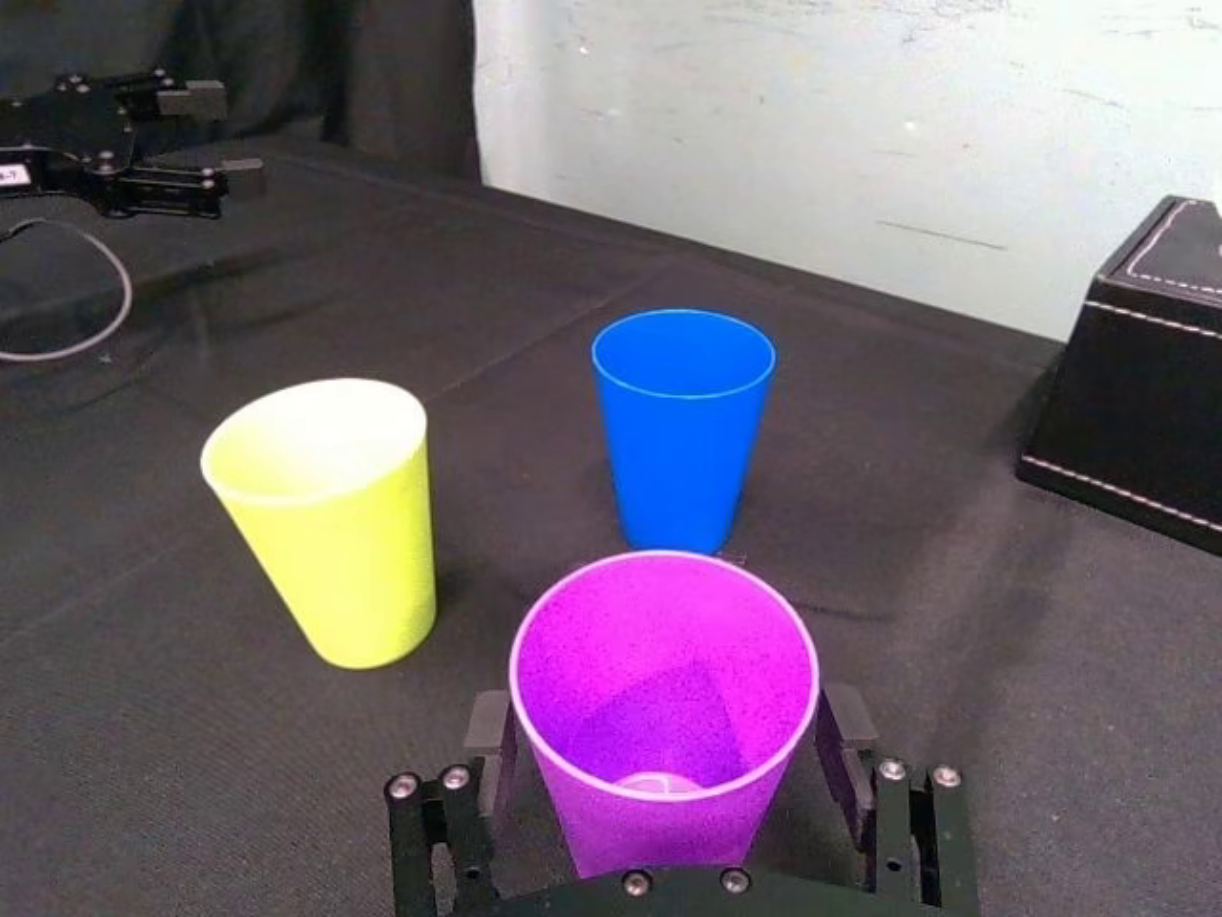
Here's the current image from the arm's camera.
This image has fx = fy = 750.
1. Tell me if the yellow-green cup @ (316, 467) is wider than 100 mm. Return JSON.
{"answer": false}
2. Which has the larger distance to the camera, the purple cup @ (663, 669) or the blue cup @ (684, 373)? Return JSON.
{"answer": "blue cup"}
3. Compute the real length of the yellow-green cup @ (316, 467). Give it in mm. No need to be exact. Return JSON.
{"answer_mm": 91}
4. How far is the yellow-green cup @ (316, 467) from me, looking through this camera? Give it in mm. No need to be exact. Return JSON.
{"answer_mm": 250}
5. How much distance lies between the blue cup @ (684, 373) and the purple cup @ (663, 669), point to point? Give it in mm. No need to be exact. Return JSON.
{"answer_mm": 136}
